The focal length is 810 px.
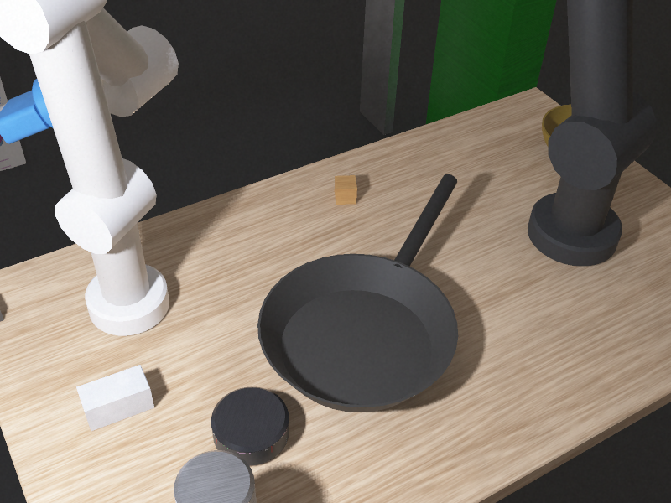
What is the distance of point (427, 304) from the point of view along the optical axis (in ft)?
3.382

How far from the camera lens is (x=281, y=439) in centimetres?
88.0

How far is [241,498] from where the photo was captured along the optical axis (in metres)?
0.739

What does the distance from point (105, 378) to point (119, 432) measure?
6.3 centimetres

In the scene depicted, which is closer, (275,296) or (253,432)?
(253,432)

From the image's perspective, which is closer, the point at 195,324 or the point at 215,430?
the point at 215,430

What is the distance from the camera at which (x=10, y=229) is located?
2.367 meters

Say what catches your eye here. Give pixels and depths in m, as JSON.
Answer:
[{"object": "can", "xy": [251, 424], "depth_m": 0.883}, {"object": "pan", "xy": [361, 324], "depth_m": 1.029}, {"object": "block", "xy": [345, 189], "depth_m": 1.181}]

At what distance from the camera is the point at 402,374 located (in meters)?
0.975

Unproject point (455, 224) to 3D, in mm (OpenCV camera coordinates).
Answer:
(174, -39, 1175)

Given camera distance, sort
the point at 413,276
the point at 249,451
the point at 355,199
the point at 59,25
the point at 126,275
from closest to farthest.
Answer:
the point at 59,25 < the point at 249,451 < the point at 126,275 < the point at 413,276 < the point at 355,199

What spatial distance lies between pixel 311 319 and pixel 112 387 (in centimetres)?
26.0

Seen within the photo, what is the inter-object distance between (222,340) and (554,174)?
58.9cm

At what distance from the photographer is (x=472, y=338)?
1.023 metres

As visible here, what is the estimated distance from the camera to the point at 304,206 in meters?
1.194

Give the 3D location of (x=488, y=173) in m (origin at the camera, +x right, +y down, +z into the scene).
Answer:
(0.237, -0.121, 1.262)

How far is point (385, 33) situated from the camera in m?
2.506

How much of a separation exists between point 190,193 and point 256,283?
1479 mm
